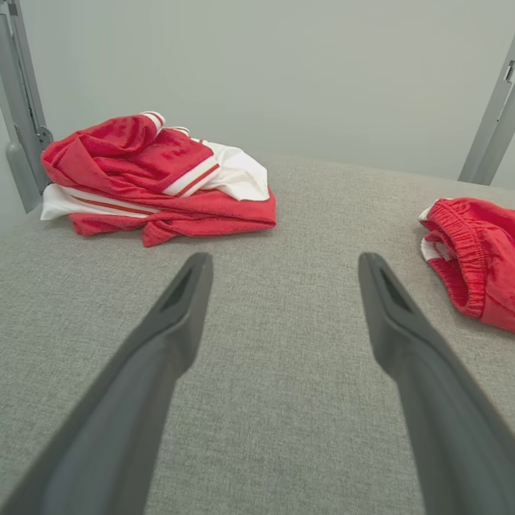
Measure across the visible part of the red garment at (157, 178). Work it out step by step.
True size ~ 11.5 cm
Opposite edges: (148, 113), (167, 239)
Size in pixels = sqrt((167 - 148)**2 + (239 - 113)**2) = 127 px
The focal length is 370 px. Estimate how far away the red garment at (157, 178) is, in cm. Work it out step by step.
Depth = focal length * true size / size in pixels = 370 * 11.5 / 127 = 33.5 cm
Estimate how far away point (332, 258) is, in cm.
31.2
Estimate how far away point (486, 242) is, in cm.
25.9
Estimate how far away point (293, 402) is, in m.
0.213
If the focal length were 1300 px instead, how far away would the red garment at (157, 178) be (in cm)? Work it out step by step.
Depth = focal length * true size / size in pixels = 1300 * 11.5 / 127 = 117.7 cm
